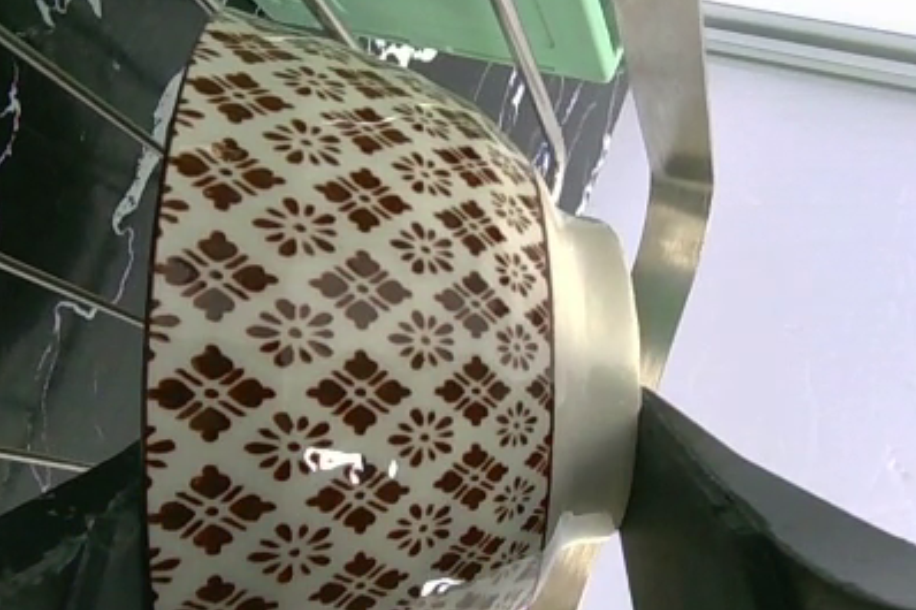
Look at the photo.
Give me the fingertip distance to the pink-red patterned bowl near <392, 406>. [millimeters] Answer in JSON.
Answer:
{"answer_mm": 53}
